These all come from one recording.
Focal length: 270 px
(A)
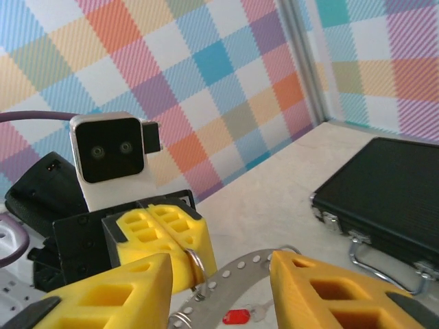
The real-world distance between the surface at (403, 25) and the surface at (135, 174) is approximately 0.572 metres.
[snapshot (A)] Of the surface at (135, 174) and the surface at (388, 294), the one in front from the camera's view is the surface at (388, 294).
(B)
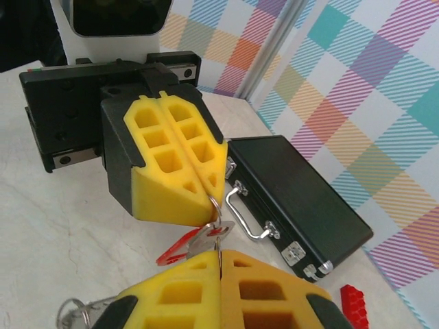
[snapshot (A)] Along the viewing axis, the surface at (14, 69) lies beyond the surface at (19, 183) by 0.339 metres.
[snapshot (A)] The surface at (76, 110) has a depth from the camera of 0.622 metres.
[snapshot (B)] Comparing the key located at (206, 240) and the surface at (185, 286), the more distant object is the key located at (206, 240).
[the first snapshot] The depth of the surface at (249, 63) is 0.733 metres.
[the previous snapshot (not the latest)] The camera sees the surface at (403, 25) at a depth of 0.494 metres.
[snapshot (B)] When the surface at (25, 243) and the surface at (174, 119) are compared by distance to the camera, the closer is the surface at (174, 119).
